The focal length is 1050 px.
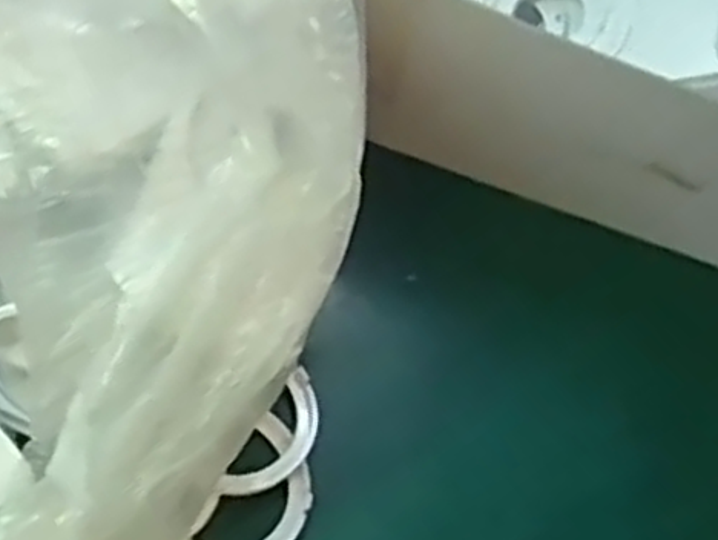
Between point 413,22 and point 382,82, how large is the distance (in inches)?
1.50

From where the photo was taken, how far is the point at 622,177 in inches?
13.51

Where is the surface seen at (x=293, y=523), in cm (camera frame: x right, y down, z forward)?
(-2.0, 7.3, 31.1)

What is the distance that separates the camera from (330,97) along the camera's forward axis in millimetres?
250

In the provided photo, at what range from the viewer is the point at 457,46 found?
31.6 cm

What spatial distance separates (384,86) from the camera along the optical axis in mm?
349

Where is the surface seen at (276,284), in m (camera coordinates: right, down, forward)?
(-0.020, 0.003, 0.254)

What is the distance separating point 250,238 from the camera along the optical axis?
0.839ft

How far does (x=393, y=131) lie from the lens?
36.8 cm

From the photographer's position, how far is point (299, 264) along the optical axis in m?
0.253

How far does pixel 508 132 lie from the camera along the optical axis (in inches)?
13.61

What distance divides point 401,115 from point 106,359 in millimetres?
157

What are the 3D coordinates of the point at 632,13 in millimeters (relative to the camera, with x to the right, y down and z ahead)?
(79, -76, 318)

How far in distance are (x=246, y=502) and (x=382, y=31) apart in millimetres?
147

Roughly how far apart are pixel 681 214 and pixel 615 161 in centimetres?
3.1

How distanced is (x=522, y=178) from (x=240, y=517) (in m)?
0.148

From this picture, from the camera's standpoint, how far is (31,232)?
249 mm
